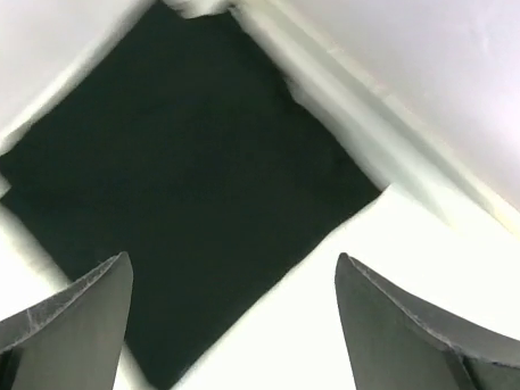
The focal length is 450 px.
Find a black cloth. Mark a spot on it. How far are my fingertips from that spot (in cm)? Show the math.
Where the fingertips would meet: at (232, 268), depth ≈ 14.9 cm
Black cloth: at (183, 159), depth ≈ 38.8 cm
Forward = object depth − fingertip depth = 38.8 − 14.9 = 23.9 cm
Right of the fingertips ≈ -4.5 cm
Down from the fingertips ≈ -6.1 cm
Total distance = √(forward² + right² + down²) = √(23.9² + (-4.5)² + (-6.1)²) = 25.1 cm
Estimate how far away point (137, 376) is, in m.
0.366
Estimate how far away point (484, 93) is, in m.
0.271
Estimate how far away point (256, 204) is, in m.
0.371
